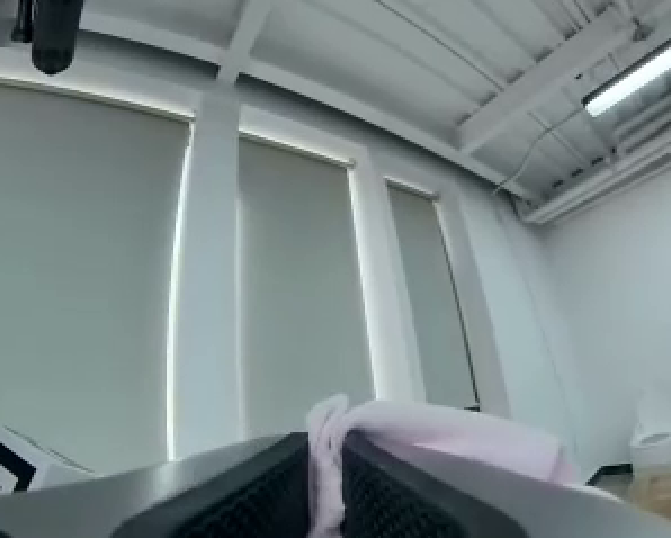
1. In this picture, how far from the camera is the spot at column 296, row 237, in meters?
Around 1.73 m.
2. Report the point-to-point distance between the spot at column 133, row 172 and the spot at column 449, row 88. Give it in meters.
Around 1.94 m, point to point.
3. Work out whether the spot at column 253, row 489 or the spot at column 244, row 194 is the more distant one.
The spot at column 244, row 194 is further.
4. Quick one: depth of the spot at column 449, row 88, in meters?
Roughly 2.07 m from the viewpoint.
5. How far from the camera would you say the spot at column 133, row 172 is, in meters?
The depth is 1.39 m.
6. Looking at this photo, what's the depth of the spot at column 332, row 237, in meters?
Around 1.88 m.
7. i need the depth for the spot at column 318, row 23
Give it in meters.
That's 1.57 m.
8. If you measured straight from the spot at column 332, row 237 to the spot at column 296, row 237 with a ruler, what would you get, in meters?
Approximately 0.23 m.
